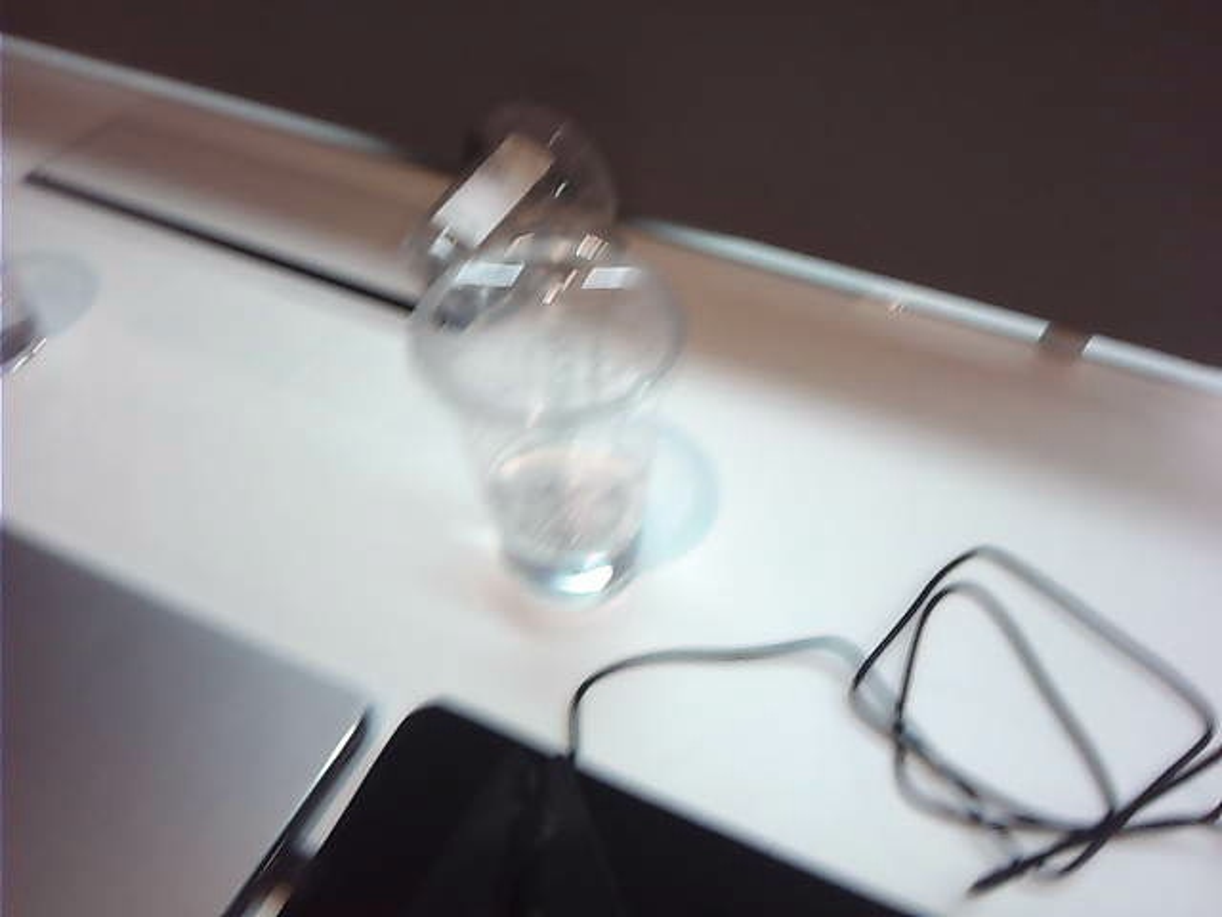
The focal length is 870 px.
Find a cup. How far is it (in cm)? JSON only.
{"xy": [548, 335], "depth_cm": 29.7}
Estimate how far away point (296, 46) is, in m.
0.591
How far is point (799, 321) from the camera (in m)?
0.524
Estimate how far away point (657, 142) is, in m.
0.515
